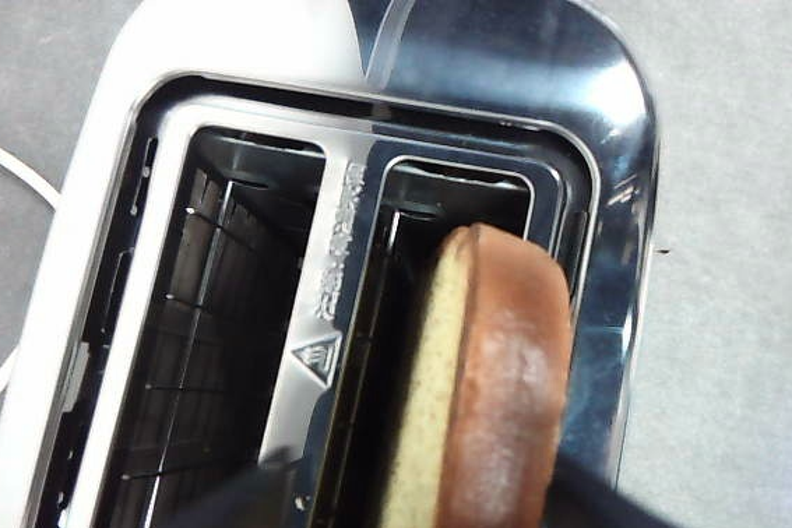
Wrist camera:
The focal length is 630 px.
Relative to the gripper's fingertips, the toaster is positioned 3.8 cm left, 5.5 cm up and 7.7 cm forward.
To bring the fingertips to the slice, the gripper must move 0.8 cm right, 1.8 cm up and 2.1 cm back.
